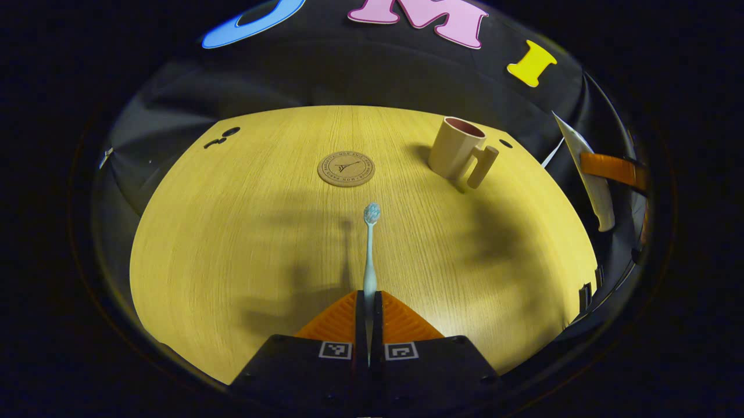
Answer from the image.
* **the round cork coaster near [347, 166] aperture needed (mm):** 86
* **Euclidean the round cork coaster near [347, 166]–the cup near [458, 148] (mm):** 170
